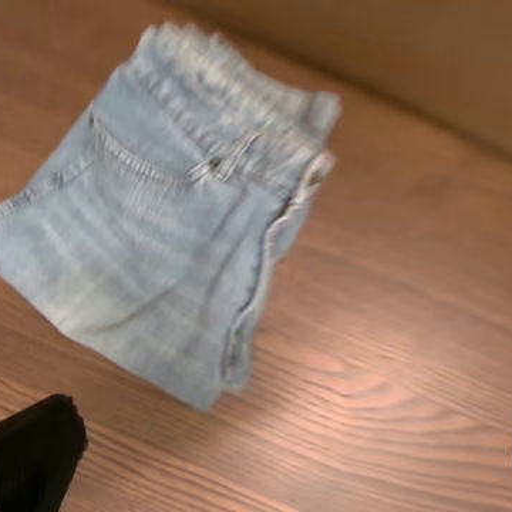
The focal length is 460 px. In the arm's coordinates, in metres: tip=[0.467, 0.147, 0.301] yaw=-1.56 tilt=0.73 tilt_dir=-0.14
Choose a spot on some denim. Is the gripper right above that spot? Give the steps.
Denim: pixel (142, 235)
Where the gripper would land: (248, 392)
Error right in the picture: about -0.089 m
Error up in the picture: about 0.118 m
Picture right, in the arm's axes = (cos(yaw), sin(yaw)) = (cos(-1.56), sin(-1.56)) = (0.011, -1.000)
Picture up, in the arm's axes = (-sin(yaw), cos(yaw)) = (1.000, 0.011)
Move = error right * picture right + error up * picture up = -0.089 * (0.011, -1.000) + 0.118 * (1.000, 0.011) = (0.117, 0.090) m
Goal = tip + move = (0.467, 0.147) + (0.117, 0.090) = (0.584, 0.237) m
Length of the move = sqrt(0.117^2 + 0.090^2) = 0.148 m
Lined up (within 0.02 m)? 0.148 >= 0.02, so no
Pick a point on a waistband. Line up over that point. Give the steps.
Waistband: pixel (231, 105)
Where the gripper would land: (248, 392)
Error right in the picture: about -0.027 m
Error up in the picture: about 0.224 m
Picture right, in the arm's axes = (cos(yaw), sin(yaw)) = (cos(-1.56), sin(-1.56)) = (0.011, -1.000)
Picture up, in the arm's axes = (-sin(yaw), cos(yaw)) = (1.000, 0.011)
Move = error right * picture right + error up * picture up = -0.027 * (0.011, -1.000) + 0.224 * (1.000, 0.011) = (0.224, 0.029) m
Goal = tip + move = (0.467, 0.147) + (0.224, 0.029) = (0.691, 0.176) m
Length of the move = sqrt(0.224^2 + 0.029^2) = 0.226 m
Lined up already (within 0.02 m)? 0.226 >= 0.02, so no
